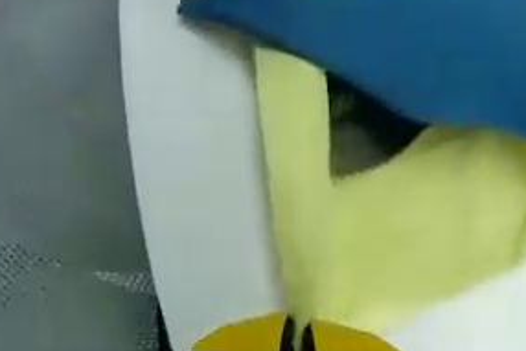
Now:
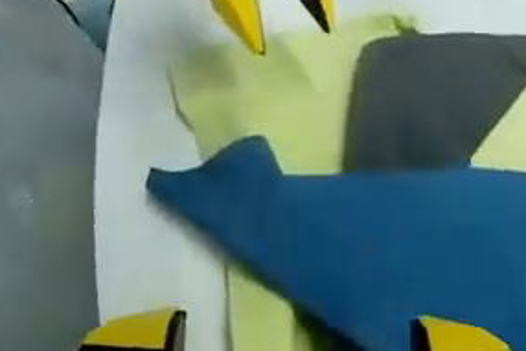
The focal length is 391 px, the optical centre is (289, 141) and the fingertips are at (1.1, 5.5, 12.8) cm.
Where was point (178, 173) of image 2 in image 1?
out of view
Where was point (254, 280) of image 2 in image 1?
[279, 53]
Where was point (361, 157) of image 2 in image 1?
out of view
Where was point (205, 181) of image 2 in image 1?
out of view
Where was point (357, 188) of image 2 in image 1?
out of view
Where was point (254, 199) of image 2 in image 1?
out of view
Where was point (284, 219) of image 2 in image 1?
out of view
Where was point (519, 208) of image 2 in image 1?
out of view
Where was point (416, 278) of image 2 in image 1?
[435, 50]
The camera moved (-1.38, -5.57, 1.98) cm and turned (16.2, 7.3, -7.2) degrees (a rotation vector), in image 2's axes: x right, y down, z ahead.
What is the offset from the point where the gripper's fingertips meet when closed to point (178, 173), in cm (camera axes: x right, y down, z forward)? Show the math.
In image 1: out of view, so can't triangulate
Depth ≈ 24.3 cm
Right of the camera ≈ -7.2 cm
Down from the camera ≈ 2.0 cm
From the fingertips = (right, down, depth) − fingertips = (-7.2, 2.0, 24.3) − (1.1, 5.5, 12.8) = (-8.3, -3.5, 11.5) cm
Between the fingers? no
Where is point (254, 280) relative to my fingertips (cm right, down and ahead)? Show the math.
In image 1: (279, 53)
Lens distortion: small
Corrected for the turn = (279, 53) rotated by (-16.2, -7.3, 7.2) degrees = (233, 161)
Shift in y = 161 − 280 = -119 px
Pixels from centre = 161 − 141 = 20 px
Depth = (focal length × move down − pixels from centre × move ahead) ÷ shift = (391 × (-5.57) − 20 × 1.98) ÷ (-119) = (-2177.87 − 39.6) ÷ (-119) = -2217.47 ÷ (-119) = 18.6 cm
Right of the camera ≈ -1.8 cm
Down from the camera ≈ 7.0 cm
From the fingertips = (right, down, depth) − fingertips = (-1.8, 7.0, 18.6) − (1.1, 5.5, 12.8) = (-2.9, 1.5, 5.8) cm
Between the fingers? no
